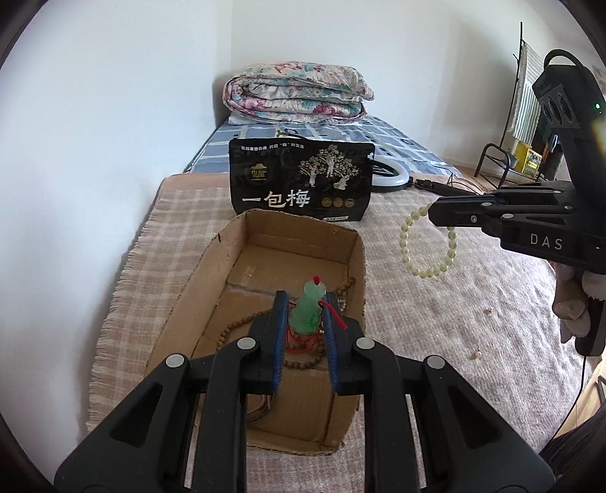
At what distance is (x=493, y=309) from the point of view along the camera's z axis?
27.6 centimetres

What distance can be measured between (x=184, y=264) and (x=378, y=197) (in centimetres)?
41.5

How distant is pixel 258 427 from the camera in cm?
16.2

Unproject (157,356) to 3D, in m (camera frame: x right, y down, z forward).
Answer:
(-0.128, 0.103, 0.156)

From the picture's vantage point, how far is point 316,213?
0.399 m

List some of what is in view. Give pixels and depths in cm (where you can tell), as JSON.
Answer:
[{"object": "checked blanket", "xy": [435, 322], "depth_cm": 26.4}, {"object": "open cardboard box", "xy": [204, 288], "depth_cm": 24.2}, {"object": "green jade pendant", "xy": [311, 309], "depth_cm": 11.4}, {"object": "bracelet", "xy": [425, 242]}, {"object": "folded quilt", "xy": [295, 93], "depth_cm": 95.3}, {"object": "clothes rack", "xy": [509, 113]}]

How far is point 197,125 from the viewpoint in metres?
0.714

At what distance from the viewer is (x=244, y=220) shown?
317mm

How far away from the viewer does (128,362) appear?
7.27 inches

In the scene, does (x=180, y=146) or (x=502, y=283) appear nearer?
(x=502, y=283)

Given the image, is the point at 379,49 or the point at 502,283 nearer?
the point at 502,283

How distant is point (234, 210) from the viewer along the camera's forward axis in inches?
15.36

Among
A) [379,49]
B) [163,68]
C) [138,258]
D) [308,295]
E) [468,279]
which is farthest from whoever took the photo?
[379,49]

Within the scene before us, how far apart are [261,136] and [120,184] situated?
0.651 meters

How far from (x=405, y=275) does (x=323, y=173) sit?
20.6 centimetres

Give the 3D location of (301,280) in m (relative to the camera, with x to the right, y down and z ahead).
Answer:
(-0.003, 0.053, 0.302)

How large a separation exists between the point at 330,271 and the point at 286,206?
0.447ft

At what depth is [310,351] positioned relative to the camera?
0.230m
